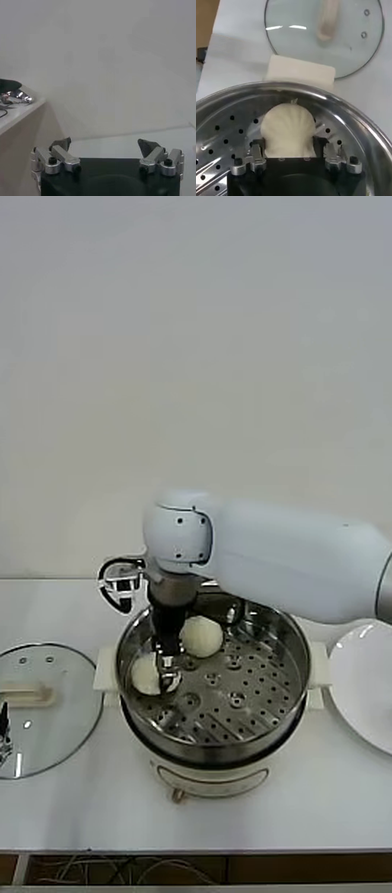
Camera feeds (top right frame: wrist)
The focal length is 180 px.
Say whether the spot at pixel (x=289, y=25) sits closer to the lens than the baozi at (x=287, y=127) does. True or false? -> false
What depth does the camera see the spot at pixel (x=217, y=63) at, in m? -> 0.401 metres
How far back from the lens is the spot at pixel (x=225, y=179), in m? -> 0.233 metres
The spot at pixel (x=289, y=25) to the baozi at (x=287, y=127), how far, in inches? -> 11.1 inches
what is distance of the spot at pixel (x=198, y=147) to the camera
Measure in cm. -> 23.0 centimetres
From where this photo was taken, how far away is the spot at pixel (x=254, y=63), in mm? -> 406 millimetres
